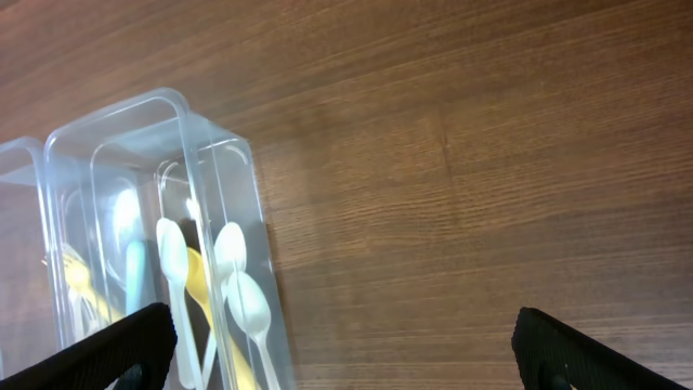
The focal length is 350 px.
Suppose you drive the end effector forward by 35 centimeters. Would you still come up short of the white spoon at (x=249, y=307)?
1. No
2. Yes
1

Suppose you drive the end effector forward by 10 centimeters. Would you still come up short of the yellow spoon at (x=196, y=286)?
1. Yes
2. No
1

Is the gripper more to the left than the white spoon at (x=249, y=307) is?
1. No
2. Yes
1

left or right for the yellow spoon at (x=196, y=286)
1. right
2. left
2

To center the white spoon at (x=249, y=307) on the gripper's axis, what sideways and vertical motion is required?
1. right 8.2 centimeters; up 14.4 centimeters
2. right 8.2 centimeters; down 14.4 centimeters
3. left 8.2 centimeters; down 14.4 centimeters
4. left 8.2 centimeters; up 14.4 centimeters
3

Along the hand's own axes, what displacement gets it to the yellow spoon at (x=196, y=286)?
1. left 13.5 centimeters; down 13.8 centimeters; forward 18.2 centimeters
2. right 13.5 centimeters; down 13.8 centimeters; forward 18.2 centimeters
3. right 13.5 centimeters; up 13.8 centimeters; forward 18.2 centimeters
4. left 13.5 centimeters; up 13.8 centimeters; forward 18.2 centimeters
1

